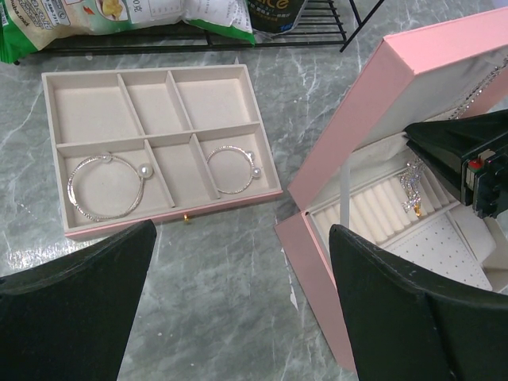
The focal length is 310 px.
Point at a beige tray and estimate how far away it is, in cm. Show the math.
Pixel: (175, 213)
Endpoints: (54, 158), (264, 127)
Size in pixels = √((264 − 54)² + (158 − 127)²) = 212 px
Actual size ≈ 21.9 cm
Distance = focal length × actual size / size in pixels = 310 × 21.9 / 212 = 32.0 cm
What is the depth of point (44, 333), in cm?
7.2
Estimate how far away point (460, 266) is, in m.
0.336
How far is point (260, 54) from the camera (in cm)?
42.7
